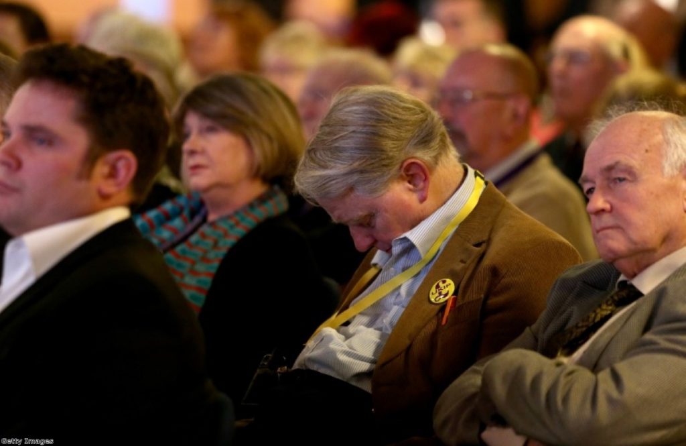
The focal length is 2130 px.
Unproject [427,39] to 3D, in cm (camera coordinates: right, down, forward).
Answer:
(62, -135, 1567)

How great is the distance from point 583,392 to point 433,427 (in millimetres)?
833

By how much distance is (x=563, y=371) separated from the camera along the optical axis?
4.37 m

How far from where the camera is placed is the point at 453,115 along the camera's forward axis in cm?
927

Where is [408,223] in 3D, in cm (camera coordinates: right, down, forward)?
(18, 0, 571)

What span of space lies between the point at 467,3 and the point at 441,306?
943cm

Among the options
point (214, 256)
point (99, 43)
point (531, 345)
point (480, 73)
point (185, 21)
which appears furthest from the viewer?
point (185, 21)

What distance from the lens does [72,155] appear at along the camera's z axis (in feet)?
14.7

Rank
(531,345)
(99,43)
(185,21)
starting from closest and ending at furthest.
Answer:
1. (531,345)
2. (99,43)
3. (185,21)

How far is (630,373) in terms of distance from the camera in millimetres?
4234

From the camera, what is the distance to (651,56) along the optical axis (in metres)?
13.3

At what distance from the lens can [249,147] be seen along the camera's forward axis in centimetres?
753

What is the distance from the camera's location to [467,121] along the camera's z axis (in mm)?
9211

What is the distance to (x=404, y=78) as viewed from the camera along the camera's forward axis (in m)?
12.2

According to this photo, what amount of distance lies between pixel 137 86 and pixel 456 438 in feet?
3.50

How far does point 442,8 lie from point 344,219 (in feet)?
30.8

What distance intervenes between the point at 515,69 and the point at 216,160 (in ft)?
7.67

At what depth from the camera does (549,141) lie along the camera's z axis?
1105 cm

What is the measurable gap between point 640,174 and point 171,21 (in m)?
16.7

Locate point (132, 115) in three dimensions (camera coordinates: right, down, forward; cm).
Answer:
(-46, -23, 461)

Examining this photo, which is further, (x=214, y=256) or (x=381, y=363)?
(x=214, y=256)

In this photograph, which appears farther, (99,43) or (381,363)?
(99,43)

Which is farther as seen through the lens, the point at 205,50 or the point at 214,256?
the point at 205,50
